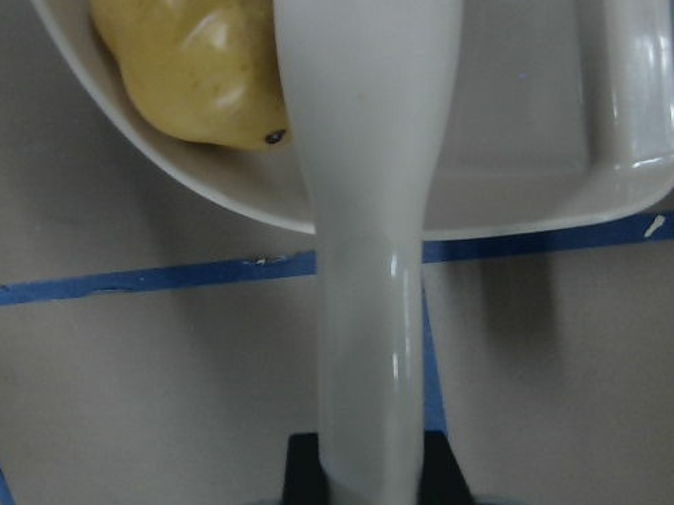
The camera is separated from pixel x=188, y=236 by 254 mm.
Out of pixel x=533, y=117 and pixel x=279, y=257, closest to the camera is pixel x=533, y=117.
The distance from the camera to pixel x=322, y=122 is 124 mm.
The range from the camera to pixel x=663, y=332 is 218 mm.
